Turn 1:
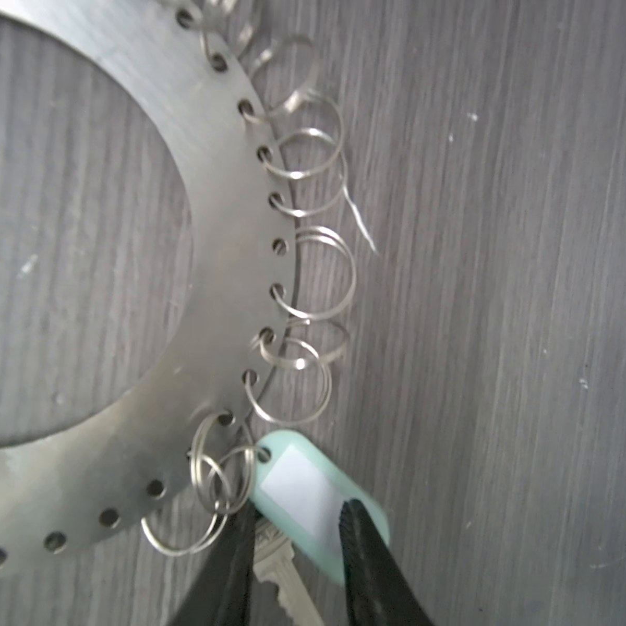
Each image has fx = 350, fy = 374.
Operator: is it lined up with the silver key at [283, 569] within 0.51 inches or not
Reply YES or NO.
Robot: NO
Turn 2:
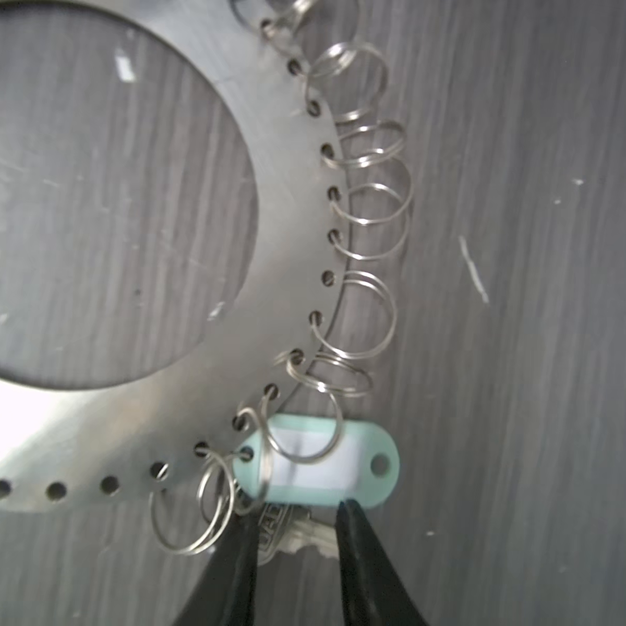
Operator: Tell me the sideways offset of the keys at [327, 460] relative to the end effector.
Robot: Right: 0.3 inches
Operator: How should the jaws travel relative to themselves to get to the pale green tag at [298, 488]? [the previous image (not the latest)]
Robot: Right: 0.0 inches, up: 0.0 inches, forward: 0.3 inches
